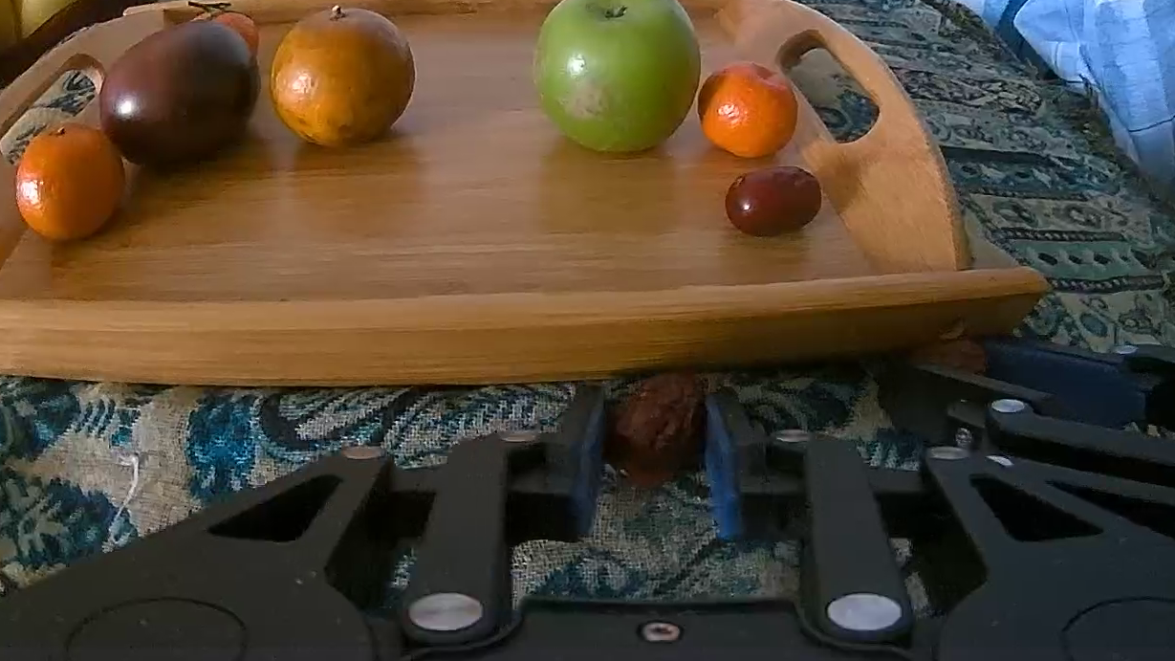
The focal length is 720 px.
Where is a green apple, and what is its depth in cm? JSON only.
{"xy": [618, 66], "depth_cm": 22.4}
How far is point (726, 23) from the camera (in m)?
0.368
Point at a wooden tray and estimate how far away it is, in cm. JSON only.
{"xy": [472, 334], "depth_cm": 15.8}
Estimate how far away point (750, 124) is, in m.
0.246
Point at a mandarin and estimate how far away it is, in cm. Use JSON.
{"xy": [747, 111], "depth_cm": 24.5}
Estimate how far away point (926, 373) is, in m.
0.168
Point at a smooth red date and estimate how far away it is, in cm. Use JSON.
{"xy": [773, 202], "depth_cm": 21.6}
